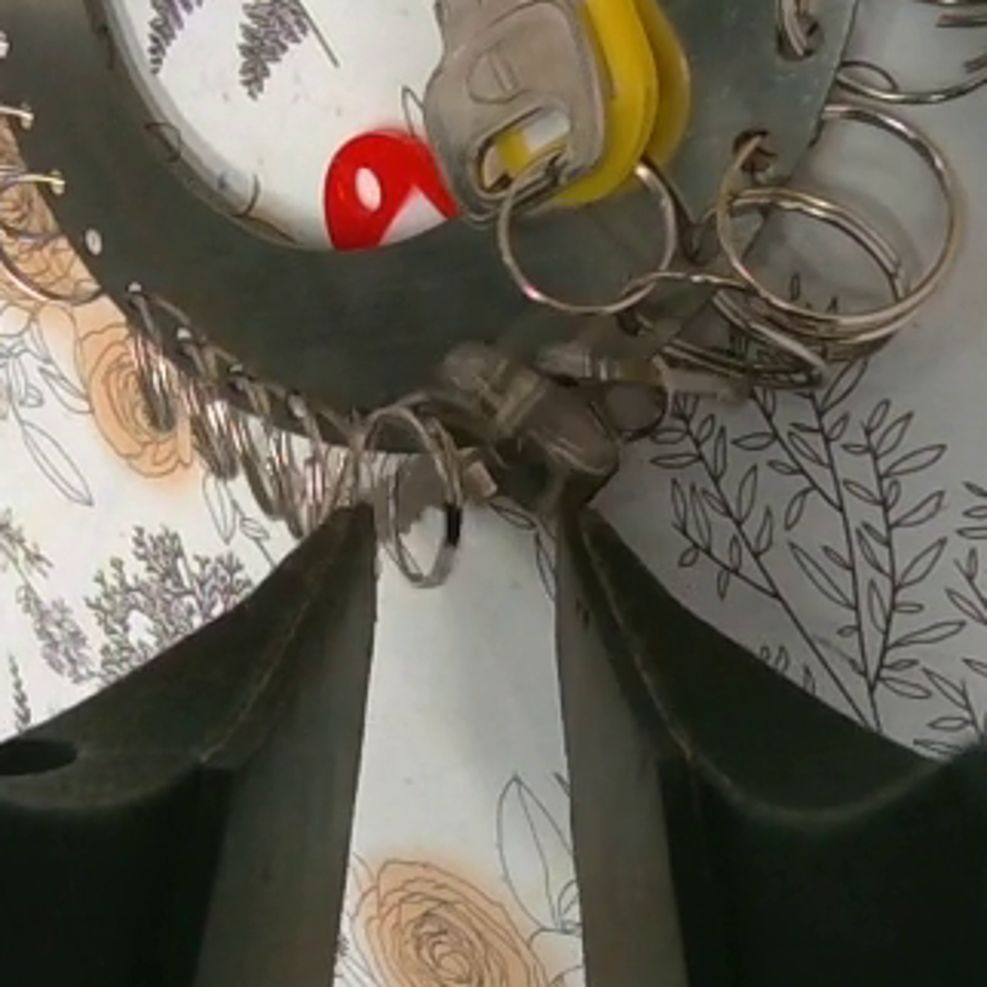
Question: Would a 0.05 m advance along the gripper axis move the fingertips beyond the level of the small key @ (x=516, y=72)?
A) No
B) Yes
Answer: B)

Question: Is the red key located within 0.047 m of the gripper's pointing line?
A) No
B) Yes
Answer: B)

